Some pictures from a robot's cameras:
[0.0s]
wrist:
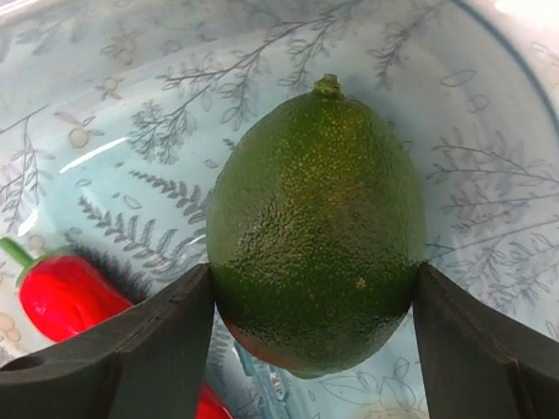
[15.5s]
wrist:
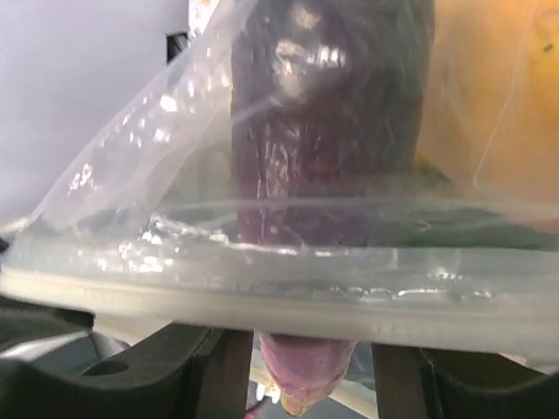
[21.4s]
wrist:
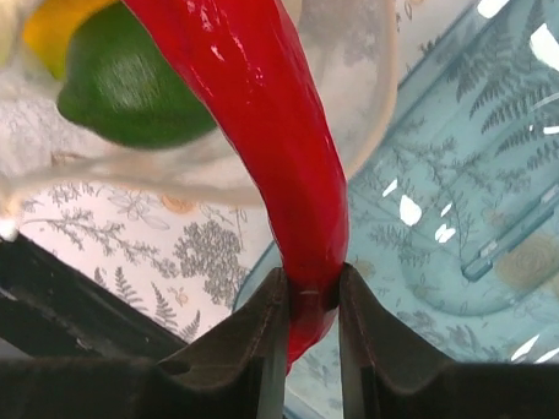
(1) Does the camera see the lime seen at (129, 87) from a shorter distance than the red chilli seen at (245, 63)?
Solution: No
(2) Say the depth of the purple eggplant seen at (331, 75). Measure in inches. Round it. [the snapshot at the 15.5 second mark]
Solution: 4 in
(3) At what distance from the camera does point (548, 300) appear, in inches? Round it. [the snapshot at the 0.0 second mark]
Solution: 7 in
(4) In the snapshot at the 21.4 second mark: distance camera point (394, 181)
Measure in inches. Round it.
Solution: 12 in
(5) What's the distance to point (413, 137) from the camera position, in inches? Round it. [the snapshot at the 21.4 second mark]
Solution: 12 in
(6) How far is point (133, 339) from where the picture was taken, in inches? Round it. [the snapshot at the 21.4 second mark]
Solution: 17 in
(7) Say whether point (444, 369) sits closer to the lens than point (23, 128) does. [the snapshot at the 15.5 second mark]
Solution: Yes
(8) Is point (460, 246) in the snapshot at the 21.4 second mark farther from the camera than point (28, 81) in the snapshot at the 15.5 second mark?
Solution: No
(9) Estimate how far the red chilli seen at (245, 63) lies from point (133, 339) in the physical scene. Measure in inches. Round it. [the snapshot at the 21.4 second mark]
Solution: 15 in
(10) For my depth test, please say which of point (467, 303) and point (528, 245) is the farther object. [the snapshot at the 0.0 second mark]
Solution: Point (528, 245)
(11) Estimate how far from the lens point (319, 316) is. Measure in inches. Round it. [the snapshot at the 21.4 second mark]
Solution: 6 in
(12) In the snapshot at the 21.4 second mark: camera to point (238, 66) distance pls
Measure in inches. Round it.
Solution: 4 in
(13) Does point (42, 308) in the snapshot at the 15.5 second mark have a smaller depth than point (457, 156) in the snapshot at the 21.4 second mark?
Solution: Yes
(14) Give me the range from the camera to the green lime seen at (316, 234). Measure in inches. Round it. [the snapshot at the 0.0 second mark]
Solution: 5 in
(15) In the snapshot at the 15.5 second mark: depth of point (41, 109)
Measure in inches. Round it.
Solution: 25 in
